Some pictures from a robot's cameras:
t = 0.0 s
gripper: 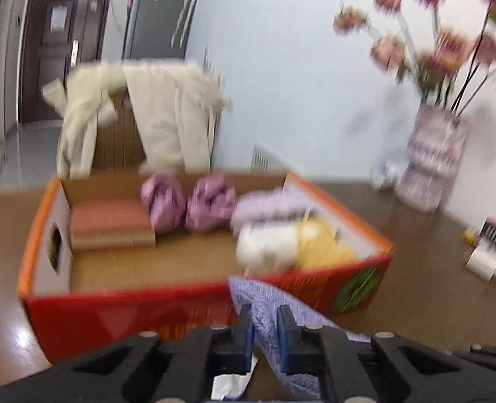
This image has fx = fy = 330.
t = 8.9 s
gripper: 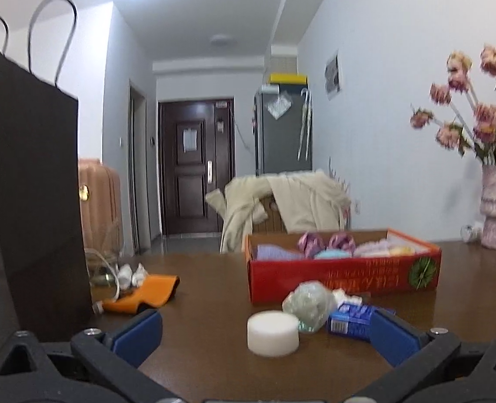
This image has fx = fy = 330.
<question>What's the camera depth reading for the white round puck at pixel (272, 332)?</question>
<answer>Somewhere near 32.2 centimeters.</answer>
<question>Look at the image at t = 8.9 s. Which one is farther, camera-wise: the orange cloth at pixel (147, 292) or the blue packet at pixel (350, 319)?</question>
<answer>The orange cloth sits farther back.</answer>
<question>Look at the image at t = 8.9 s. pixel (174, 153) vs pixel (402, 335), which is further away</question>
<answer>Farther: pixel (174, 153)</answer>
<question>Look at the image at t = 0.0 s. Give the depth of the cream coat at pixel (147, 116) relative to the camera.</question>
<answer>95.9 centimeters, roughly.</answer>
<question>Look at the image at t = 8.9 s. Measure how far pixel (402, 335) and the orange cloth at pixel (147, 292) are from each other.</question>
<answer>Around 46.9 centimeters.</answer>
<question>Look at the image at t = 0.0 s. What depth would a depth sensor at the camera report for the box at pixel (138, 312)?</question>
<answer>Depth: 20.2 centimeters.</answer>
